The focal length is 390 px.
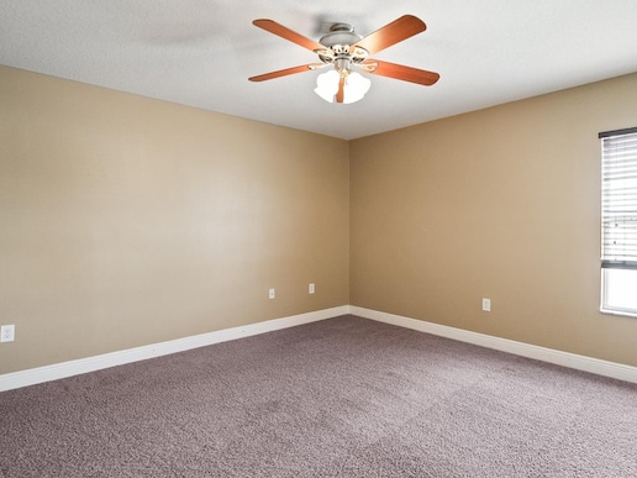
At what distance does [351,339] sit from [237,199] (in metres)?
1.93

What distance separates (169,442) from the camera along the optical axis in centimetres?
221

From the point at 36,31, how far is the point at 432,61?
97.7 inches

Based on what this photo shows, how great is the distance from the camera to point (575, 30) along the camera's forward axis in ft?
7.23

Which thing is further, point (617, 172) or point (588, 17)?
point (617, 172)

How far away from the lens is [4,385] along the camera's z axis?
9.82 ft

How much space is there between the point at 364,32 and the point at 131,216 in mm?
2517

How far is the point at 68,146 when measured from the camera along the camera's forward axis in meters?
3.27

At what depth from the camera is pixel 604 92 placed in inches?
116

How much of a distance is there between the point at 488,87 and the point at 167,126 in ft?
9.47

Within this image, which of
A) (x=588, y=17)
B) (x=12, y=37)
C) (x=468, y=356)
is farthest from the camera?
(x=468, y=356)

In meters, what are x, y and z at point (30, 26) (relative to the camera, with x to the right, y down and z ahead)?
(-1.66, -1.23, 2.41)

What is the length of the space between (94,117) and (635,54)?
4.08 metres

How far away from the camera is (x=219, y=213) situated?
4119mm

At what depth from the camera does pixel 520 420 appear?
2311 millimetres

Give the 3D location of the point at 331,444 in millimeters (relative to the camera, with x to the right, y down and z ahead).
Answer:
(76, 1136, 2127)

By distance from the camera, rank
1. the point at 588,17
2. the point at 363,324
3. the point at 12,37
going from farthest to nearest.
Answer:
the point at 363,324 → the point at 12,37 → the point at 588,17

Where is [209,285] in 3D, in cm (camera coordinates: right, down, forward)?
(-110, 48, 405)

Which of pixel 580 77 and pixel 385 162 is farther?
pixel 385 162

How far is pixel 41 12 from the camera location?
2.26 meters

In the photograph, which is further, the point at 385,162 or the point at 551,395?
the point at 385,162

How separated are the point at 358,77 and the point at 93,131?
7.72 feet

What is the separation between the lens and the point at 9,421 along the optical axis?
2507mm
